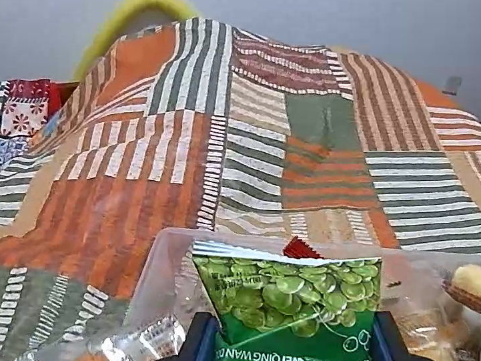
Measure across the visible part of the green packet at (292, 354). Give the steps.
Real size ≈ 4.0 cm
Edge pixels: (215, 358), (368, 352)
Apparent size = sqrt((368 - 215)^2 + (358 - 352)^2) = 153 px
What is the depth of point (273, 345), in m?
0.100
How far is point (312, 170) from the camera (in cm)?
50.9
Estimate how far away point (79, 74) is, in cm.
126.8
